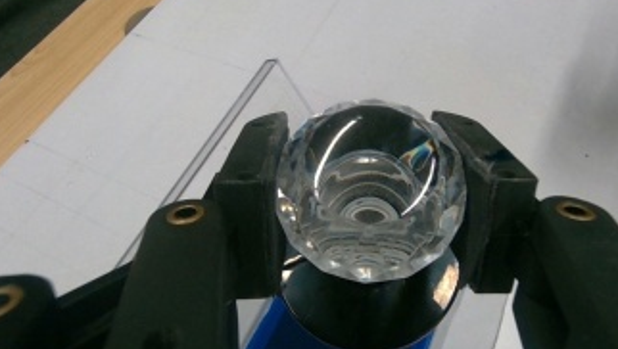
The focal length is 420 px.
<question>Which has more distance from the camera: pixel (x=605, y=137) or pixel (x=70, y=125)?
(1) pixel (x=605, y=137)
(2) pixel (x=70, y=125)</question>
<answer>(2)</answer>
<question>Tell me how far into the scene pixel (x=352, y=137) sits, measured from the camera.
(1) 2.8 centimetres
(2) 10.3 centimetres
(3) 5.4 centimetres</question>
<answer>(2)</answer>
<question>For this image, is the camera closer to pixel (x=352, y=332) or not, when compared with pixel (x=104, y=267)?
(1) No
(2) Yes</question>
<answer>(2)</answer>
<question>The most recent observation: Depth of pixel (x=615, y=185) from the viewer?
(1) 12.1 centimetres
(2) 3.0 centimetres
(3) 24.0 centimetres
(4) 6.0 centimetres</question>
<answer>(3)</answer>
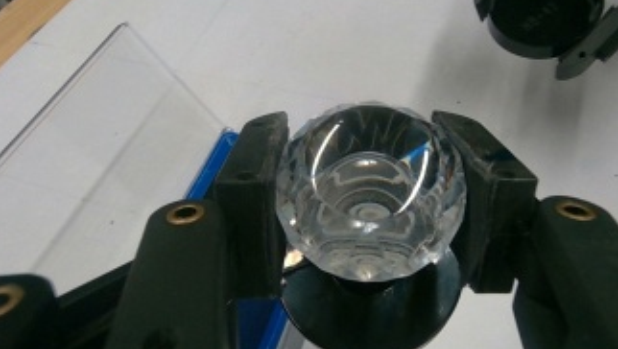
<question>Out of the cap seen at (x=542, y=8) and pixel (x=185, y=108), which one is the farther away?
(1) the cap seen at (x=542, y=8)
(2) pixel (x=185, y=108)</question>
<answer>(2)</answer>
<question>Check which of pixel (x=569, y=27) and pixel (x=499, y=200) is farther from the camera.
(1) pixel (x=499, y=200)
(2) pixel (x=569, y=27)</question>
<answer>(2)</answer>
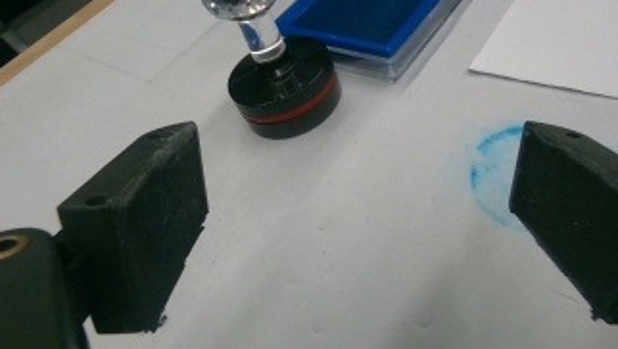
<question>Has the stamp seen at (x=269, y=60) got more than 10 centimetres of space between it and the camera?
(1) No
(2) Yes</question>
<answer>(2)</answer>
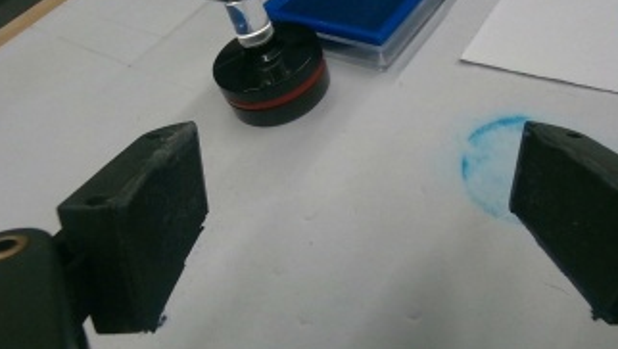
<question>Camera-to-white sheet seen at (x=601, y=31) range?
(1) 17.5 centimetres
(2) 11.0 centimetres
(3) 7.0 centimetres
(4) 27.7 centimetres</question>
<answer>(1)</answer>
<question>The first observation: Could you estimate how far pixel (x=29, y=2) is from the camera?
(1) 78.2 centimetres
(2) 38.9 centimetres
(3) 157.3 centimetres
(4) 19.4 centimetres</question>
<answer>(3)</answer>
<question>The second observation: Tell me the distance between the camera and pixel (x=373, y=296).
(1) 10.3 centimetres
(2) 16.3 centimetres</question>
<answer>(1)</answer>
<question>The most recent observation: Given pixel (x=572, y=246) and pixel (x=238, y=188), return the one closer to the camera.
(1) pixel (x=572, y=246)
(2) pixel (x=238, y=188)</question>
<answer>(1)</answer>
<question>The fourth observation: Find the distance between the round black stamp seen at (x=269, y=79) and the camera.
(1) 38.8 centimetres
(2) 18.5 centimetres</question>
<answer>(2)</answer>
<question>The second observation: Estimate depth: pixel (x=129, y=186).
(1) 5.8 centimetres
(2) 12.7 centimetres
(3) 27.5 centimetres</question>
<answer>(3)</answer>
